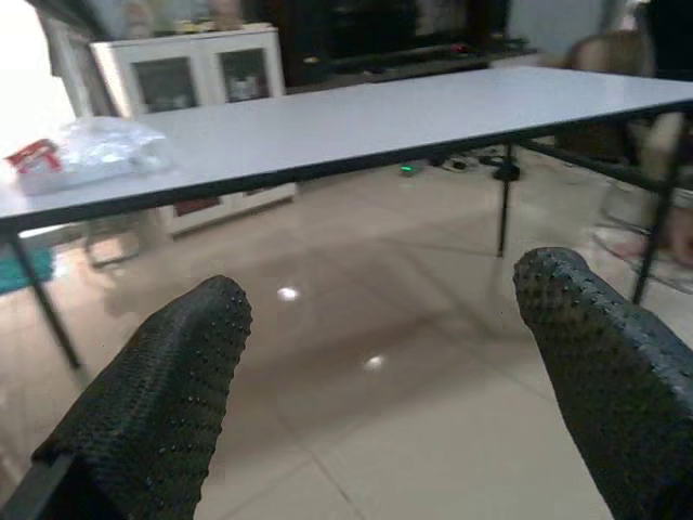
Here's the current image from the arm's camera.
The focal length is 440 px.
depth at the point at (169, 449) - 62 mm
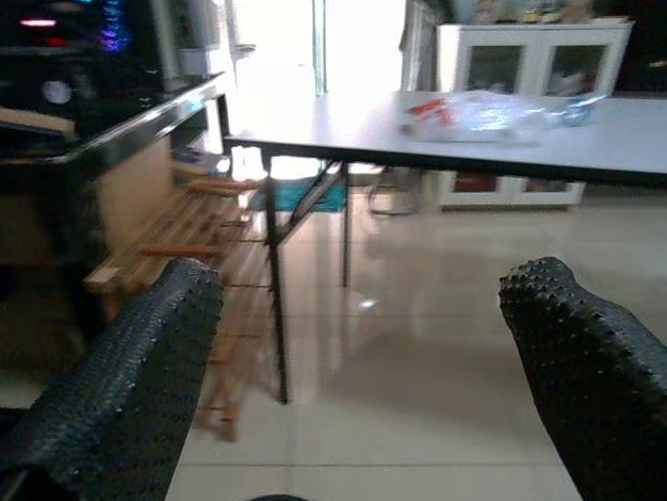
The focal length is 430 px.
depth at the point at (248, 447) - 980 mm
